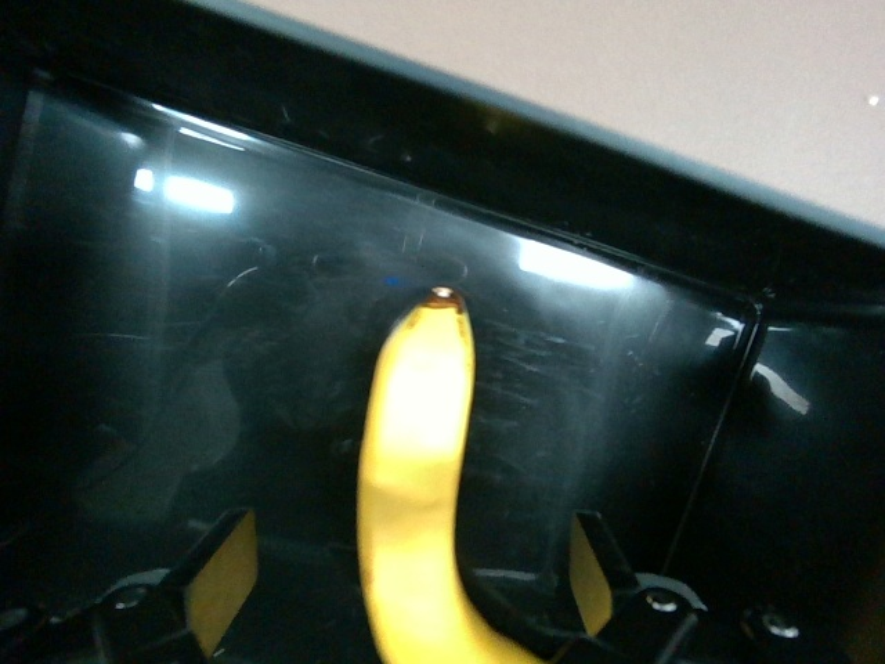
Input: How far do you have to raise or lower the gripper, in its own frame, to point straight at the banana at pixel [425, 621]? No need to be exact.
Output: 2 inches down
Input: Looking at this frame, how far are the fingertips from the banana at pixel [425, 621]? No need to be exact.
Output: roughly 2 inches
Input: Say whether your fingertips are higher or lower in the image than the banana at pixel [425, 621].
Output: higher
